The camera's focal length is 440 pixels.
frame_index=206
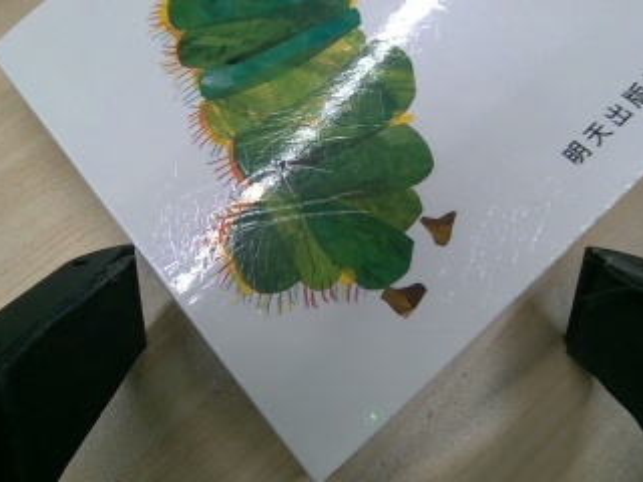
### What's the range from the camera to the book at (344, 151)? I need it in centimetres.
8.8 cm

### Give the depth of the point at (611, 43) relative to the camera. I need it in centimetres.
8.7 cm

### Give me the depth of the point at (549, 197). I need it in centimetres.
8.2 cm

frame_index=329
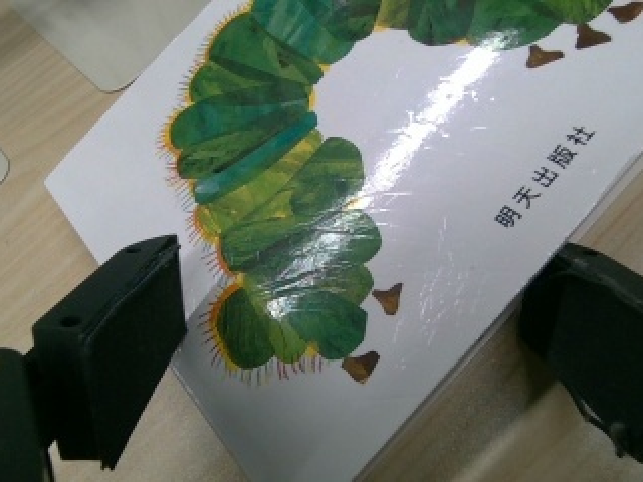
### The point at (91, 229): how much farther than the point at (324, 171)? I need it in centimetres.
2.2 cm

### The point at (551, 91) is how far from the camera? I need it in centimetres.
8.3 cm

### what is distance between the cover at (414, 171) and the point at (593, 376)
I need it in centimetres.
4.8 cm

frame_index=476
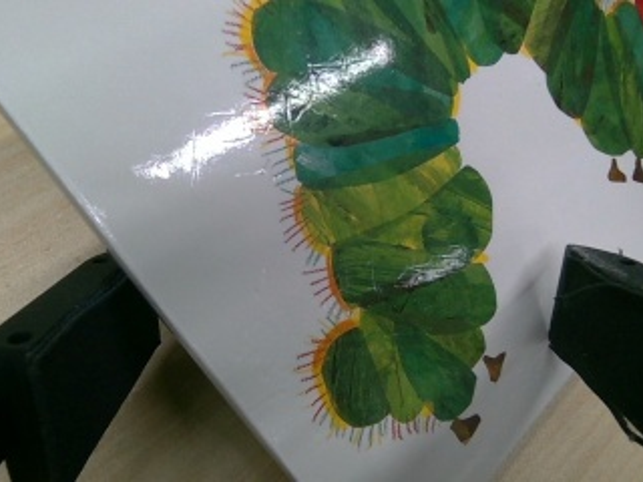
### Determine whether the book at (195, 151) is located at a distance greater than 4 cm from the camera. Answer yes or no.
yes

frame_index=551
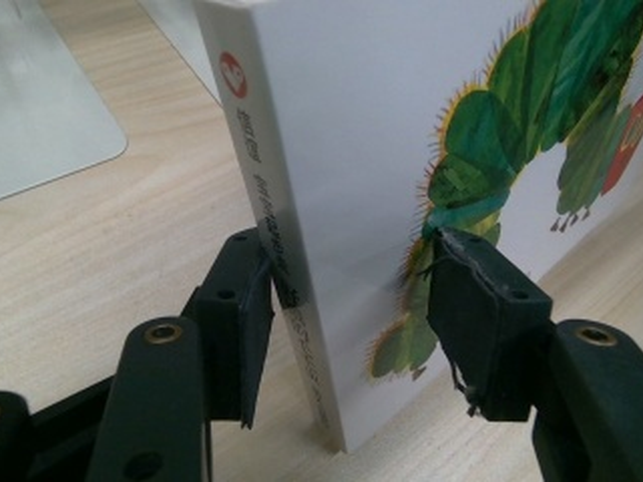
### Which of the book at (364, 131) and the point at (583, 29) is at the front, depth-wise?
the book at (364, 131)

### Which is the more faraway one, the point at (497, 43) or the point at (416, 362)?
the point at (416, 362)

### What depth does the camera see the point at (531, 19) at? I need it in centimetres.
8.8 cm

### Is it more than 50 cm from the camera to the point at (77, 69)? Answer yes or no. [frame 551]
no

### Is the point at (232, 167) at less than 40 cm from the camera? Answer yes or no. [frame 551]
yes

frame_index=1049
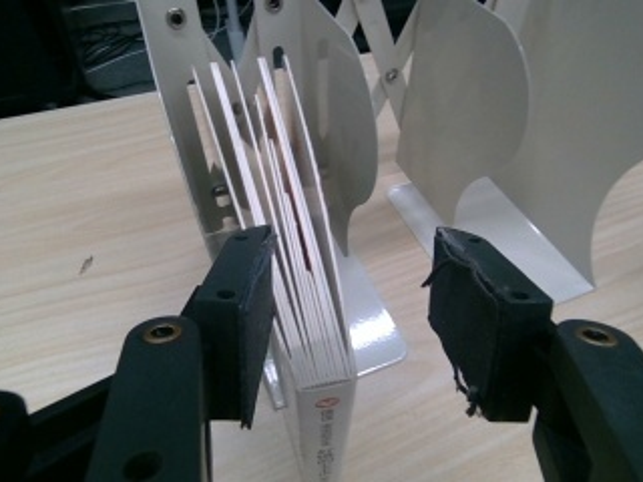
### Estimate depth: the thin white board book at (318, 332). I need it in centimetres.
11.4 cm

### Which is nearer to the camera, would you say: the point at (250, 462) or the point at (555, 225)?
the point at (250, 462)

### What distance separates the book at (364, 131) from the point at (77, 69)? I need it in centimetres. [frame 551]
18.9 cm

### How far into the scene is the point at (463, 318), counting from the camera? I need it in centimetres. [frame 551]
8.2 cm

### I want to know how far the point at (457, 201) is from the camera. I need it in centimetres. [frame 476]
8.7 cm

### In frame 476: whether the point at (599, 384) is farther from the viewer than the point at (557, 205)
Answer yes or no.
no

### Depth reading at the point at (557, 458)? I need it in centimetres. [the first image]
8.8 cm

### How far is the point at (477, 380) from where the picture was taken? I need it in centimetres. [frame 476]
8.7 cm

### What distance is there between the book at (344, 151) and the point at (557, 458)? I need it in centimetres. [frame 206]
7.6 cm

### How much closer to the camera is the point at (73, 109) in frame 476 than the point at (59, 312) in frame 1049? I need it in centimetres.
21.0 cm

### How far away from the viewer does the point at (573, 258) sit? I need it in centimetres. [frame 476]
8.5 cm

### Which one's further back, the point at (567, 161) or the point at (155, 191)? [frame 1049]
the point at (155, 191)

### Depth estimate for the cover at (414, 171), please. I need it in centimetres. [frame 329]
8.7 cm

